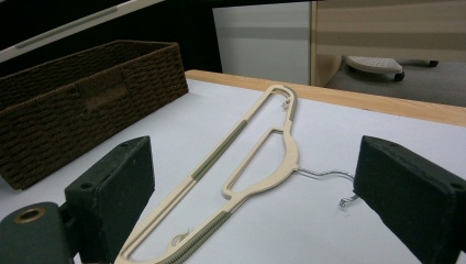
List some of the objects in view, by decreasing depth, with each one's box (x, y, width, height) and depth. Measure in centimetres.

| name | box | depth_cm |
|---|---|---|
| office chair | [346, 56, 93, 25] | 166.7 |
| brown wicker basket | [0, 41, 188, 148] | 37.6 |
| beige clothes hanger | [115, 85, 214, 179] | 24.9 |

